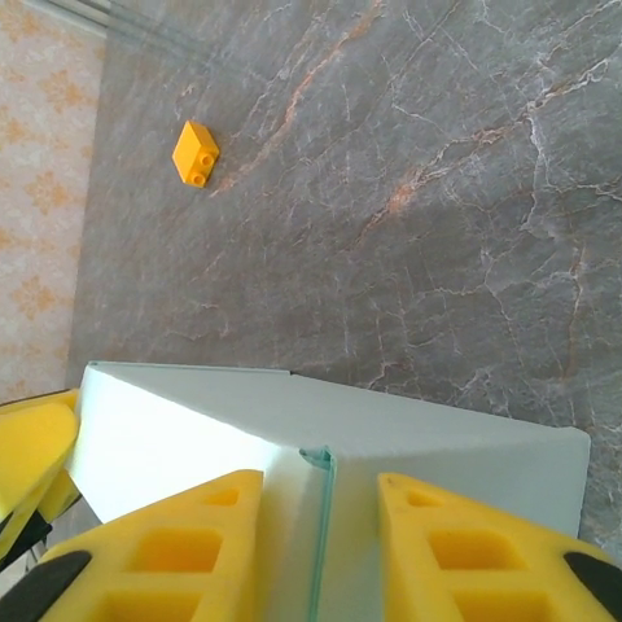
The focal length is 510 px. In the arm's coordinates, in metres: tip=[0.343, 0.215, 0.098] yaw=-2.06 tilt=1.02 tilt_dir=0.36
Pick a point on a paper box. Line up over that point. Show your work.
Paper box: at (165, 428)
Where the gripper would land: (329, 497)
Offset right in the picture ≈ -0.052 m
Offset up in the picture ≈ 0.010 m
Picture right, in the arm's axes = (cos(yaw), sin(yaw)) = (cos(-2.06), sin(-2.06)) = (-0.470, -0.883)
Picture up, in the arm's axes = (-sin(yaw), cos(yaw)) = (0.883, -0.470)
Move = offset right × picture right + offset up × picture up = -0.052 × (-0.470, -0.883) + 0.010 × (0.883, -0.470) = (0.033, 0.041) m
Target = tip + move = (0.343, 0.215) + (0.033, 0.041) = (0.376, 0.256) m
Distance to move = √(0.033² + 0.041²) = 0.053 m
Lined up already (within 0.02 m)? 0.053 ≥ 0.02, so no
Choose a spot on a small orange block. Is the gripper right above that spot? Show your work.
Small orange block: at (197, 152)
Where the gripper would land: (329, 497)
Offset right in the picture ≈ -0.210 m
Offset up in the picture ≈ 0.165 m
Picture right, in the arm's axes = (cos(yaw), sin(yaw)) = (cos(-2.06), sin(-2.06)) = (-0.470, -0.883)
Picture up, in the arm's axes = (-sin(yaw), cos(yaw)) = (0.883, -0.470)
Move = offset right × picture right + offset up × picture up = -0.210 × (-0.470, -0.883) + 0.165 × (0.883, -0.470) = (0.244, 0.108) m
Target = tip + move = (0.343, 0.215) + (0.244, 0.108) = (0.587, 0.323) m
Distance to move = √(0.244² + 0.108²) = 0.267 m
Lined up (within 0.02 m)? 0.267 ≥ 0.02, so no
